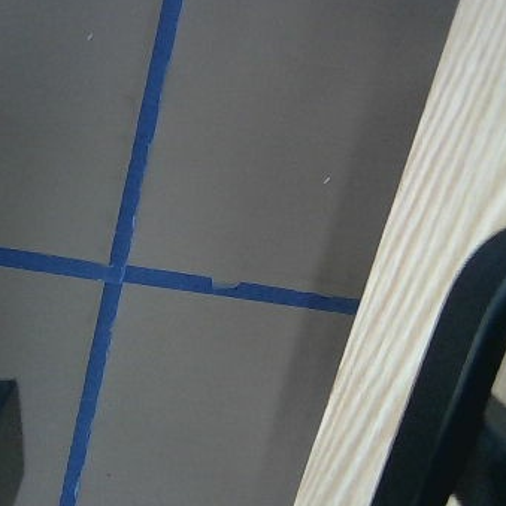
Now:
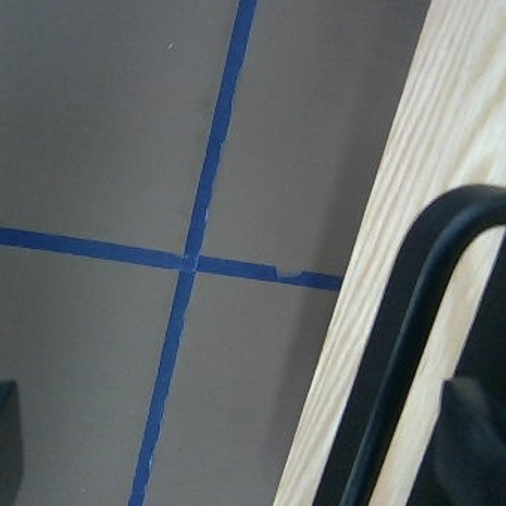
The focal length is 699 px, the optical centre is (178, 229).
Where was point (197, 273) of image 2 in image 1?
[124, 285]
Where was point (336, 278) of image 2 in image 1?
[274, 289]
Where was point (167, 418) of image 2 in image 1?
[94, 441]
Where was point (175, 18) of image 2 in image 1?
[95, 7]
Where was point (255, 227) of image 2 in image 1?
[188, 235]
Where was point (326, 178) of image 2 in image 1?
[263, 182]
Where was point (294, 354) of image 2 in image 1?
[232, 372]
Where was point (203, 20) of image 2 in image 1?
[127, 9]
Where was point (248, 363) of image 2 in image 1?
[182, 381]
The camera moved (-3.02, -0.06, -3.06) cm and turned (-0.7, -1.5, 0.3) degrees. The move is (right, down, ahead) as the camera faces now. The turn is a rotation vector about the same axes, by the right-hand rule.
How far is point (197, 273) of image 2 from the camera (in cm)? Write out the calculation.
Match in image 1: (124, 285)
Lens distortion: small
With the camera's turn undone = (124, 285) rotated by (0.7, 1.5, -0.3) degrees = (143, 277)
Shift in x = 143 − 197 = -54 px
Pixels from centre = 143 − 178 = -35 px
Depth = (focal length × move right − pixels from centre × move ahead) ÷ shift = (699 × (-3.02) − (-35) × (-3.06)) ÷ (-54) = (-2110.98 − 107.1) ÷ (-54) = -2218.08 ÷ (-54) = 41.1 cm
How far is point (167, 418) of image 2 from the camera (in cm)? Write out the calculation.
Match in image 1: (94, 441)
Lens distortion: small
With the camera's turn undone = (94, 441) rotated by (0.7, 1.5, -0.3) degrees = (114, 432)
Shift in x = 114 − 167 = -53 px
Pixels from centre = 114 − 178 = -64 px
Depth = (focal length × move right − pixels from centre × move ahead) ÷ shift = (699 × (-3.02) − (-64) × (-3.06)) ÷ (-53) = (-2110.98 − 195.84) ÷ (-53) = -2306.82 ÷ (-53) = 43.5 cm
